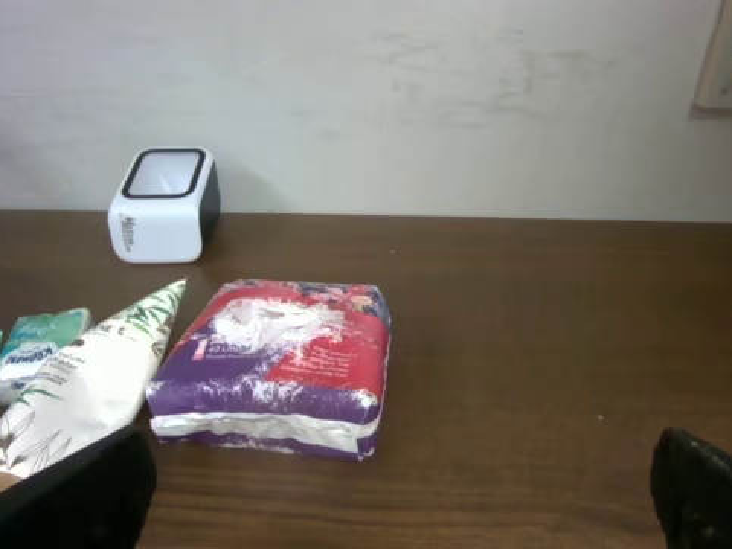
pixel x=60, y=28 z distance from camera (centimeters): 55.4
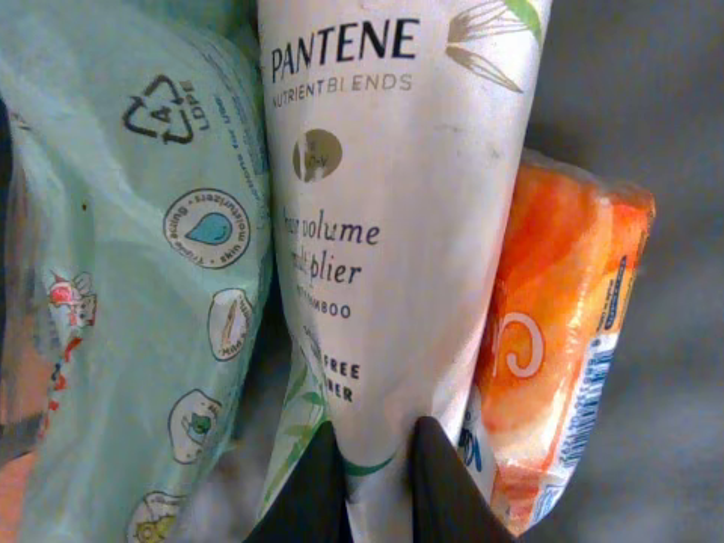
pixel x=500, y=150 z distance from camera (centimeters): 8.1
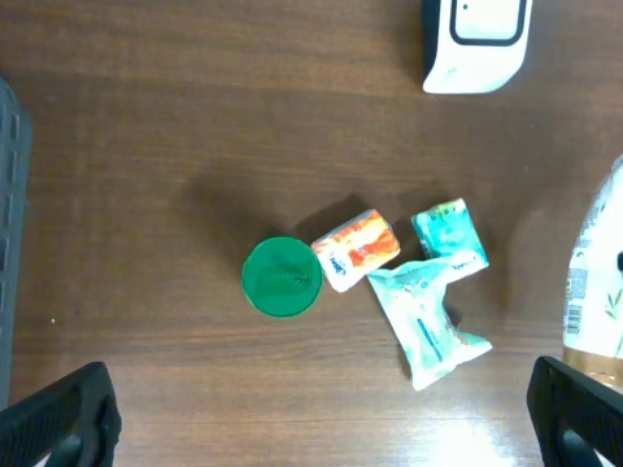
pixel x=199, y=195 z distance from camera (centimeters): 42.0
